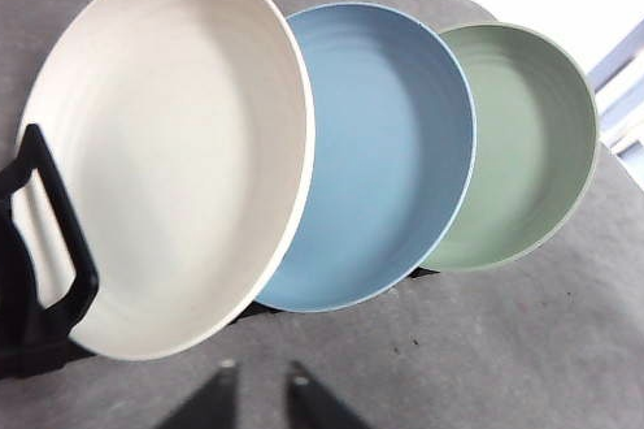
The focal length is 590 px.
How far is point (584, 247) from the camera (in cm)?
70.1
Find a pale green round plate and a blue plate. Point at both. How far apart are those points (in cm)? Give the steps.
Pale green round plate: at (531, 91), depth ≈ 46.9 cm
Blue plate: at (392, 102), depth ≈ 38.4 cm
Difference across the image ≈ 13.2 cm
Depth difference = 46.9 - 38.4 = 8.5 cm
Straight-line distance = √(difference across the image² + depth difference²) = √(13.2² + 8.5²) = 15.7 cm
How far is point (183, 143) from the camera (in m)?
0.325
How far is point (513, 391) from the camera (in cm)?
49.3
